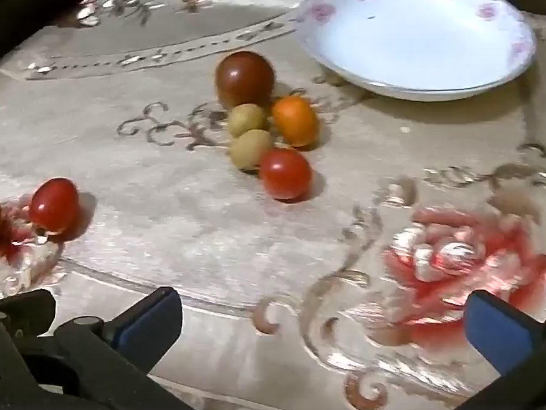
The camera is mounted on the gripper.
(1) To centre the white flowered plate at column 407, row 35 in the photo, should the white flowered plate at column 407, row 35 be slid left or right, as seen from the camera?
Solution: left
(2) Which side of the floral beige cloth at column 542, row 190 do I nudge, right or left, so it ends up farther from the middle of the image?
Solution: left
